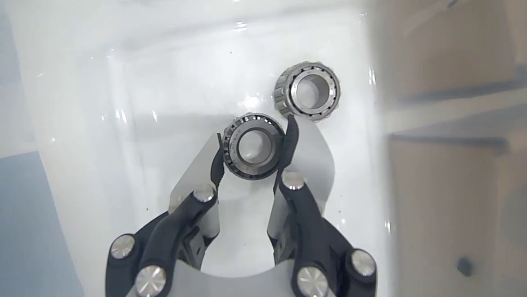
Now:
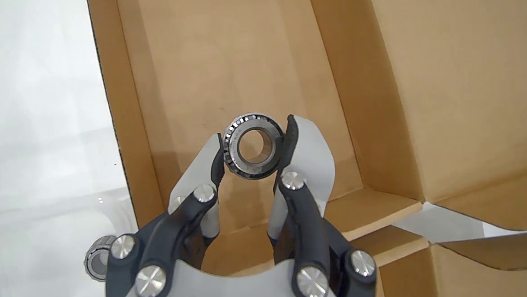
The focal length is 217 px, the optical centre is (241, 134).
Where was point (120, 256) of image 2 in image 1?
on the gripper
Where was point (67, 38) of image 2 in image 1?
out of view
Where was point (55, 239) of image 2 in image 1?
[220, 69]
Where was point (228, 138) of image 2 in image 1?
moved
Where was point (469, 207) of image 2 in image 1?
out of view
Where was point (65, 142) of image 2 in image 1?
out of view
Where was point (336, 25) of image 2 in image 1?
out of view
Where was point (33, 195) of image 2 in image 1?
[189, 3]
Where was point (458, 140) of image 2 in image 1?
out of view
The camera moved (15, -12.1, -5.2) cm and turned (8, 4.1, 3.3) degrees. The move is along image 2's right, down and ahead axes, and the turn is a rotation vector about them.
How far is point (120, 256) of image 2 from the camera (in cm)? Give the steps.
Same point in image 1: it moves with the camera, so can't triangulate
Estimated depth ≈ 6.9 cm
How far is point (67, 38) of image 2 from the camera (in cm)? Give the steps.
Same point in image 1: out of view, so can't triangulate
Estimated depth ≈ 21.0 cm
